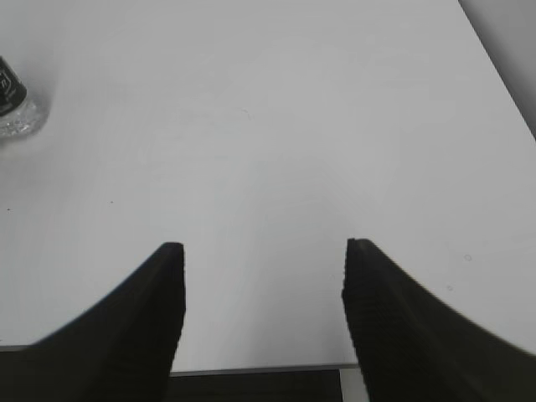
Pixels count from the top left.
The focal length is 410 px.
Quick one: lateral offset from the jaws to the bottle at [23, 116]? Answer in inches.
10.1 inches left
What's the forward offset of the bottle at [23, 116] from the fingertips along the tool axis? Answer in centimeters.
34.5 centimeters
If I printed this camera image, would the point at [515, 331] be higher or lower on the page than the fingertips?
lower
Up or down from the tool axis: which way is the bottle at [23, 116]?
down
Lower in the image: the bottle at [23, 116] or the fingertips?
the fingertips
